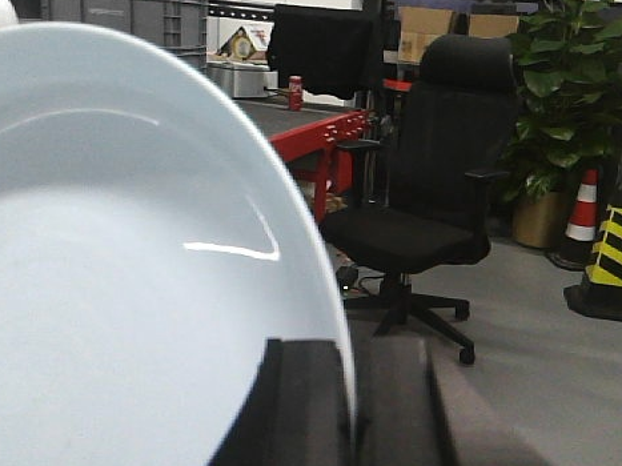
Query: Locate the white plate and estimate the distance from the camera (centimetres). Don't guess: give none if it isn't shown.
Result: (81,305), 17.3 centimetres
